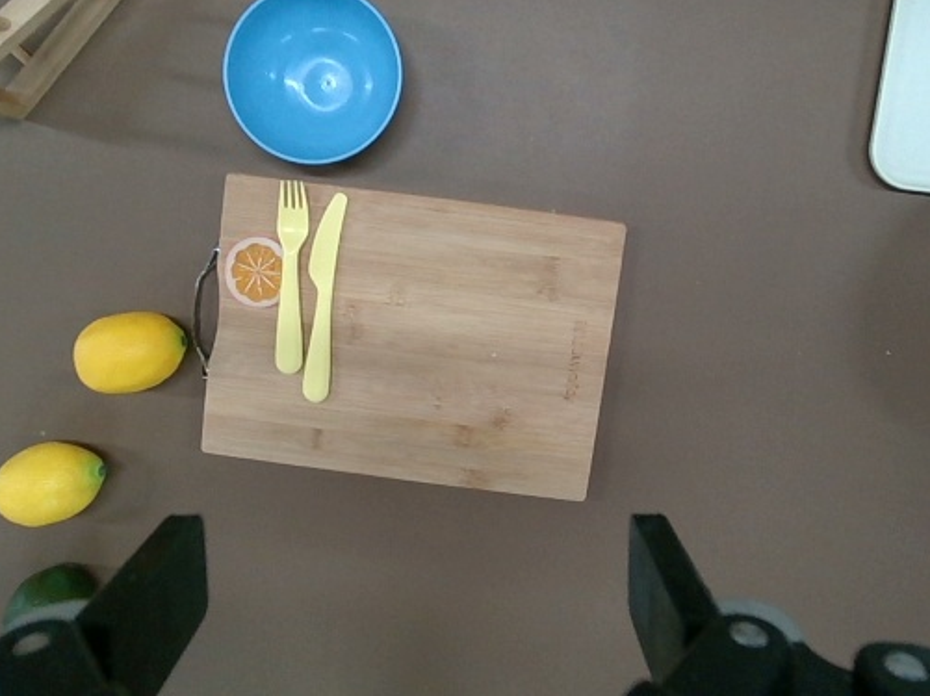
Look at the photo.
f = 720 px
The lateral move that lines the hand up with the wooden cutting board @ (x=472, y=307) is 1.6 cm right.
The lateral move that lines the hand up with the pale yellow knife @ (x=323, y=255) is 10.4 cm left.
Measured along the approach axis, the fingertips are short of the pale yellow knife @ (x=323, y=255) by 42.4 cm.
